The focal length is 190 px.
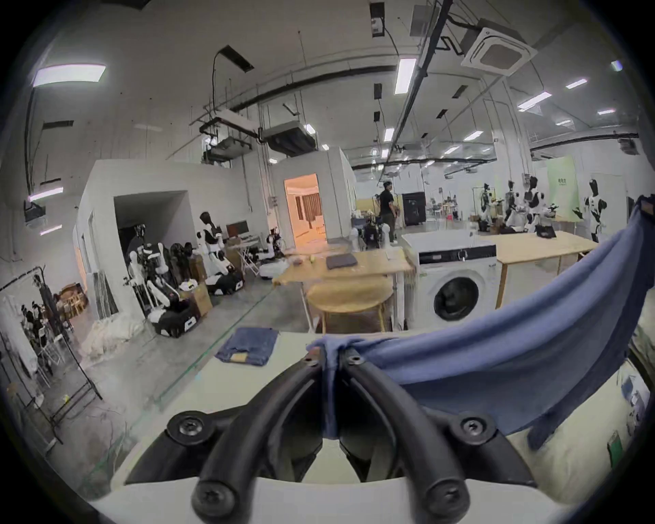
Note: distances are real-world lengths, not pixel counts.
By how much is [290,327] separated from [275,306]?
0.62 metres

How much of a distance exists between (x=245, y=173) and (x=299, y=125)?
2.30 metres

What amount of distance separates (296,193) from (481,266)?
6084 mm

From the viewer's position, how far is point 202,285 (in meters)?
2.55

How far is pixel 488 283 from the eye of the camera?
102.2 centimetres

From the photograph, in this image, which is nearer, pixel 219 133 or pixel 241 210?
pixel 219 133

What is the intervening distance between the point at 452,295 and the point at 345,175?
18.285 feet

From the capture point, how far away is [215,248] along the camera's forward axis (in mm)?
3120

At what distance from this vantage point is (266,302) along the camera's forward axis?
8.960ft

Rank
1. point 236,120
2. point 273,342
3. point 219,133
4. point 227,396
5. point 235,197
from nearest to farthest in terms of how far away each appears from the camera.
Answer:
point 227,396
point 273,342
point 236,120
point 219,133
point 235,197

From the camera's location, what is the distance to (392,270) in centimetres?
118.2

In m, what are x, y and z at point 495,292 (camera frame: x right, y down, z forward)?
(1.192, 0.210, 1.033)

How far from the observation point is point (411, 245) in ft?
3.96

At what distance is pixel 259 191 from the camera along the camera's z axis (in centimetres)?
537.0

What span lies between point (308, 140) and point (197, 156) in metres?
3.23

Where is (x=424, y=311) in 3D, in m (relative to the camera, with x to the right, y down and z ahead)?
(0.645, 0.331, 1.176)

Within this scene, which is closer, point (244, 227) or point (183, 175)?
point (183, 175)

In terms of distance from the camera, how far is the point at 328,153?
17.972 ft

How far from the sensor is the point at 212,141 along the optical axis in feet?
13.08

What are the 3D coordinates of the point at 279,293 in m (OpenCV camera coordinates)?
(-0.763, 0.485, 3.000)

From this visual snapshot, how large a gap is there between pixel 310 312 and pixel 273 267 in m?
2.08

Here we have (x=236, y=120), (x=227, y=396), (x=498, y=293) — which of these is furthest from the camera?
(x=236, y=120)

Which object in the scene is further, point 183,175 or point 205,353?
point 183,175
